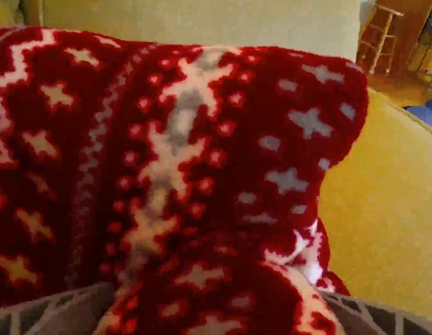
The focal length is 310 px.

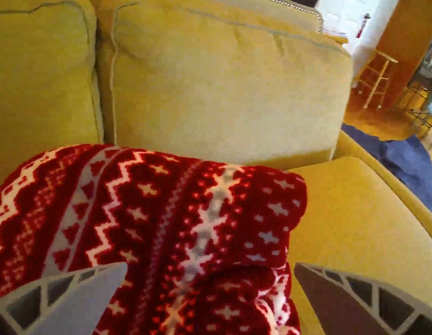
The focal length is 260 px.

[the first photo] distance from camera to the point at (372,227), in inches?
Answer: approx. 11.2 inches
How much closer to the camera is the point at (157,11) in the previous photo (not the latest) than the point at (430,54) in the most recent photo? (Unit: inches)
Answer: 86.5 inches
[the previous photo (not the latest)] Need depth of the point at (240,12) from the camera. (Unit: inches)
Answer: approx. 17.7 inches
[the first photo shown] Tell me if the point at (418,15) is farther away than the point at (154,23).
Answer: yes
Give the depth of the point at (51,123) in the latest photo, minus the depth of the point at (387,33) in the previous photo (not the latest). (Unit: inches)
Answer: -104.2 inches
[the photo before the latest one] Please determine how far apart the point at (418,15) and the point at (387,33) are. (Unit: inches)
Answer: approx. 14.1 inches
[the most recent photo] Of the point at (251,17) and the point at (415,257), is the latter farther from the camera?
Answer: no
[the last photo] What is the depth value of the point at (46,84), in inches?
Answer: approx. 14.4 inches
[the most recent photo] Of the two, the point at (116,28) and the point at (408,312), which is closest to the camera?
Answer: the point at (408,312)
